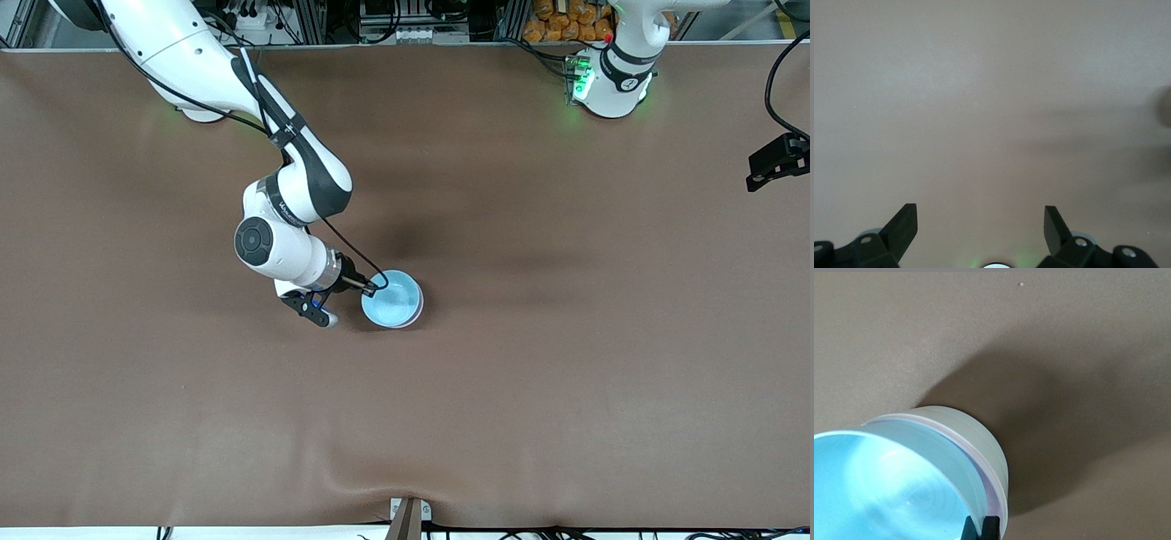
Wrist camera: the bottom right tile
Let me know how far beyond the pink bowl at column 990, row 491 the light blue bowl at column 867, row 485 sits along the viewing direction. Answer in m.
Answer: Roughly 0.028 m.
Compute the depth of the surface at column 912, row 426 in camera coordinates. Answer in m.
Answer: Roughly 0.153 m.
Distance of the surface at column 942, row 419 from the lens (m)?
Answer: Roughly 0.183 m.
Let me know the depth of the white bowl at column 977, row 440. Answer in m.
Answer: Roughly 0.178 m.
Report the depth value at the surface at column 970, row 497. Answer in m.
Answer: Roughly 0.141 m.
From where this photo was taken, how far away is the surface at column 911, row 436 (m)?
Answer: Roughly 0.144 m.
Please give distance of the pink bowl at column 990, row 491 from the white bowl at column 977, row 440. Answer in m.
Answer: Roughly 0.031 m.
